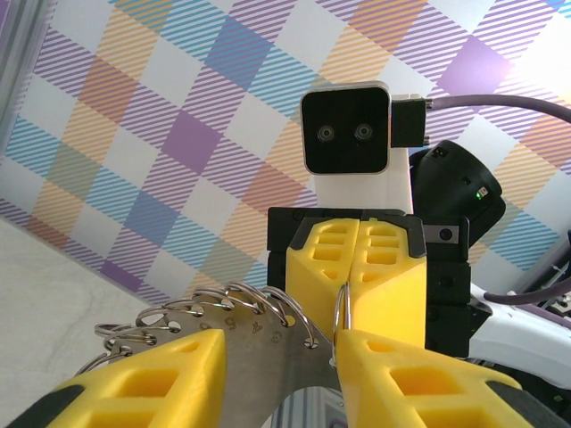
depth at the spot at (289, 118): 61.6 centimetres.
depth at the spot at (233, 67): 60.0 centimetres.
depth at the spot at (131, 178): 67.4 centimetres.
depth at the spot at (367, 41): 56.9 centimetres.
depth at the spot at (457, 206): 22.9 centimetres.
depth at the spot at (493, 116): 58.7 centimetres.
